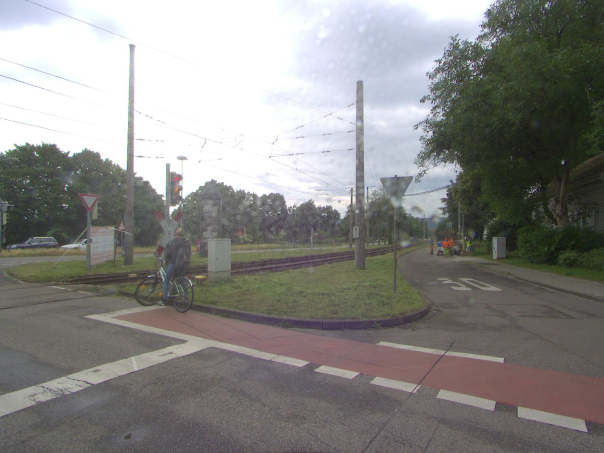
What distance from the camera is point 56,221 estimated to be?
2056 inches

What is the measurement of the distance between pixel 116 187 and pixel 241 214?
24171mm

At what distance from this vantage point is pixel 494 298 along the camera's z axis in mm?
10244

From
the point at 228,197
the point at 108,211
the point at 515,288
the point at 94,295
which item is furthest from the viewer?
the point at 228,197

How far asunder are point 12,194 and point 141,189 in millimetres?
16705

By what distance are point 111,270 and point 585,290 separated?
17.9 m

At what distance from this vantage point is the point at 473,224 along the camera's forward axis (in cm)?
5587

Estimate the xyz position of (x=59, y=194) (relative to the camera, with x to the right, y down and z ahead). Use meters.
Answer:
(-32.86, -4.22, 50.10)

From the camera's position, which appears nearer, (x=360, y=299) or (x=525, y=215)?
(x=360, y=299)

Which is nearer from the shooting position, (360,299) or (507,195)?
(360,299)

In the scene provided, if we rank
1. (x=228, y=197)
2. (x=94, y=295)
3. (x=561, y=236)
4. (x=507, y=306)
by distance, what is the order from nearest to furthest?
(x=507, y=306) < (x=94, y=295) < (x=561, y=236) < (x=228, y=197)

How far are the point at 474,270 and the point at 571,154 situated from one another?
275 inches

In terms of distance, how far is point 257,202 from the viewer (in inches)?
3125

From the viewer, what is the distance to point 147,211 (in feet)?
188

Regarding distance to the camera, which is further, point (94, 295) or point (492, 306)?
point (94, 295)

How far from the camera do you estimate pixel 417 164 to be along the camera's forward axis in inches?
1083

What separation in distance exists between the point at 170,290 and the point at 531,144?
19832 millimetres

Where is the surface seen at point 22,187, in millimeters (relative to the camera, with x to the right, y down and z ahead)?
(-36345, -4831, 48004)

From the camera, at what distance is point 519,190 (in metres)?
21.7

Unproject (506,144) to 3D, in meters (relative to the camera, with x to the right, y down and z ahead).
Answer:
(10.78, -4.13, 19.72)

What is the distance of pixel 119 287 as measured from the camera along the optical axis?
1159 centimetres

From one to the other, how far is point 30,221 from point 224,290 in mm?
48652

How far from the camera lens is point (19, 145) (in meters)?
48.9
